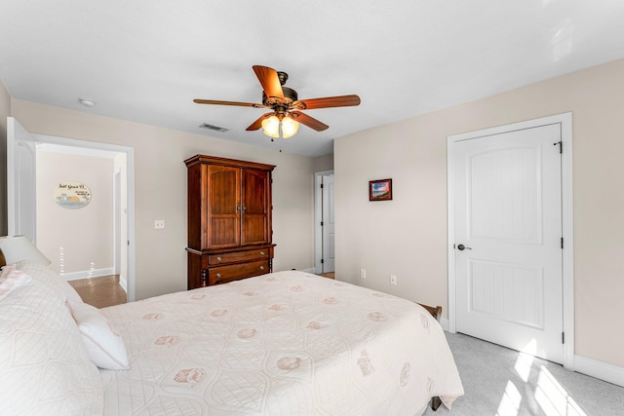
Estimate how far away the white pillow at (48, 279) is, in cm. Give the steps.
Opposite edges: (18, 261), (83, 303)
True size ≈ 29.8 cm
Apparent size = √((83 − 18)² + (303 − 261)²) = 77 px
Focal length ≈ 270 px
Distance from the camera = focal length × true size / apparent size = 270 × 29.8 / 77 = 104.5 cm
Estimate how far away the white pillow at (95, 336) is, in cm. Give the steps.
Opposite edges: (84, 302), (112, 370)
True size ≈ 28.7 cm
Apparent size = √((112 − 84)² + (370 − 302)²) = 74 px
Distance from the camera = focal length × true size / apparent size = 270 × 28.7 / 74 = 104.7 cm
